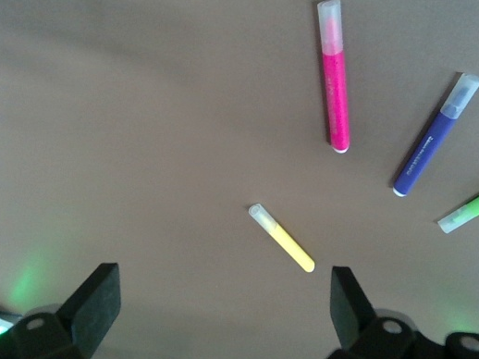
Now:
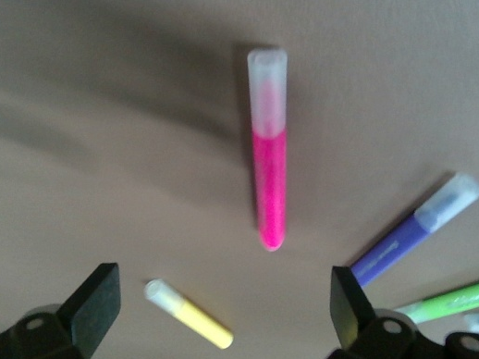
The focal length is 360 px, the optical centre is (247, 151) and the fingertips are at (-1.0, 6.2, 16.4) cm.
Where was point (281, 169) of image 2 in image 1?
[343, 80]
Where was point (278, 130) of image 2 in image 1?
[339, 50]
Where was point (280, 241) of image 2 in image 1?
[347, 143]
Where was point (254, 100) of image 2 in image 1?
[322, 32]
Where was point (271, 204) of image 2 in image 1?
[338, 110]
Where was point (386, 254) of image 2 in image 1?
[425, 148]
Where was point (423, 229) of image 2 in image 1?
[450, 118]
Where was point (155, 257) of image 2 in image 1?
[254, 181]
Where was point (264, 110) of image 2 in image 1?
[329, 37]
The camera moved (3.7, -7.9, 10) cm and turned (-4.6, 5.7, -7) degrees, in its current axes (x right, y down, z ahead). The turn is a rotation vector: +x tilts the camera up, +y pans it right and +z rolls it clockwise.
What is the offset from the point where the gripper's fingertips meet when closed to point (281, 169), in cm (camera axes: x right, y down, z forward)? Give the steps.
Match in image 1: (343, 80)
Lens distortion: small
Without the rotation = (343, 80) rotated by (4.6, -5.7, 7) degrees = (317, 62)
Parallax in y = 62 - 169 = -107 px
Pixels from centre = 62 - 151 = -89 px
Depth = (focal length · move down - pixels from centre · move ahead) / parallax = (360 · (-7.9) - (-89) · 10) / (-107) = (-2844 - (-890)) / (-107) = -1954 / (-107) = 18.3 cm
Right of the camera = (x - centre x) · depth / focal length = (281 - 247) · 18.3 / 360 = 1.7 cm
Down from the camera = (y - centre y) · depth / focal length = (169 - 151) · 18.3 / 360 = 0.9 cm
Offset = (right, down, depth) - fingertips = (1.7, 0.9, 18.3) - (-1.0, 6.2, 16.4) = (2.7, -5.3, 1.9) cm
Between the fingers? no
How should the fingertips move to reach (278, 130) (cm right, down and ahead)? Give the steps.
Match in image 1: (339, 50)
Lens distortion: small
Without the rotation = (339, 50) rotated by (4.6, -5.7, 7) degrees = (317, 31)
Parallax in y = 31 - 130 = -99 px
Pixels from centre = 31 - 151 = -120 px
Depth = (focal length · move down - pixels from centre · move ahead) / parallax = (360 · (-7.9) - (-120) · 10) / (-99) = (-2844 - (-1200)) / (-99) = -1644 / (-99) = 16.6 cm
Right of the camera = (x - centre x) · depth / focal length = (278 - 247) · 16.6 / 360 = 1.4 cm
Down from the camera = (y - centre y) · depth / focal length = (130 - 151) · 16.6 / 360 = -1.0 cm
Offset = (right, down, depth) - fingertips = (1.4, -1.0, 16.6) - (-1.0, 6.2, 16.4) = (2.4, -7.2, 0.2) cm
Between the fingers? no
